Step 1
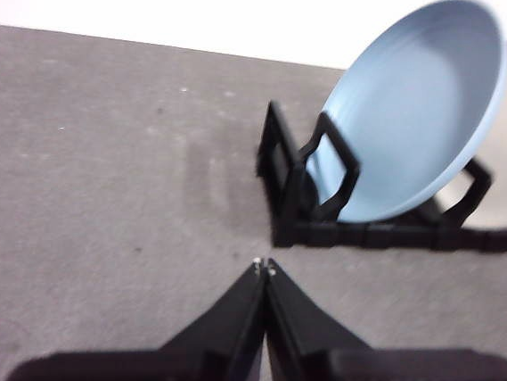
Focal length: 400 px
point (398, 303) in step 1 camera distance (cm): 30.4
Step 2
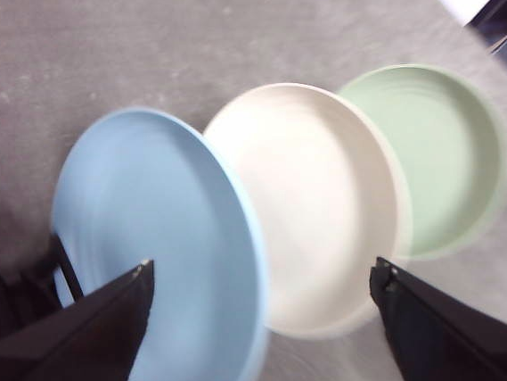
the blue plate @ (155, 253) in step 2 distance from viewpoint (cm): 28.1
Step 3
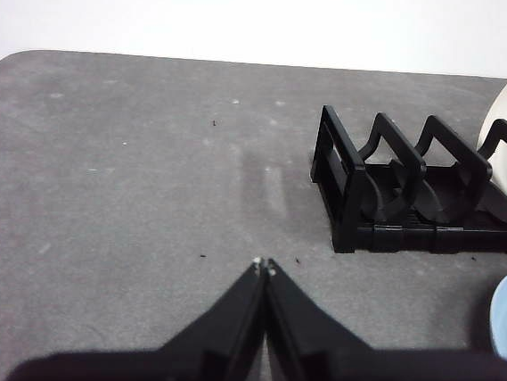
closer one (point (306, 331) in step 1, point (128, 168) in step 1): point (306, 331) in step 1
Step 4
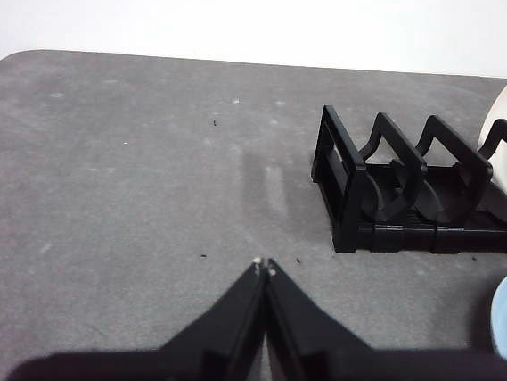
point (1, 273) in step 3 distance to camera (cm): 27.6
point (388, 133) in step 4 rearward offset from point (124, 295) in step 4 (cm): 8.9
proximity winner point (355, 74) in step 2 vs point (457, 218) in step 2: point (457, 218) in step 2
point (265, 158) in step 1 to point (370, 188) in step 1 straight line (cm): 11.0
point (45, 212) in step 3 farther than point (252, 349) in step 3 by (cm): 23.2
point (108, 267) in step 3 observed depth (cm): 28.8
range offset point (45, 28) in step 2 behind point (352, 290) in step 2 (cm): 16.8
